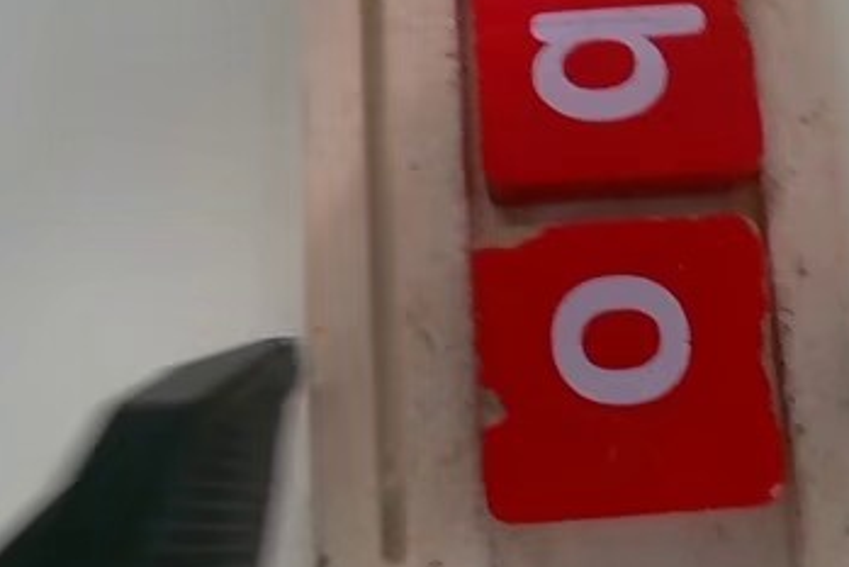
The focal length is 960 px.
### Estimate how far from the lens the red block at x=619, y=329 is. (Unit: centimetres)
Around 9.5 cm

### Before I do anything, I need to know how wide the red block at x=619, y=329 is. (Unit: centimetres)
Around 2.9 cm

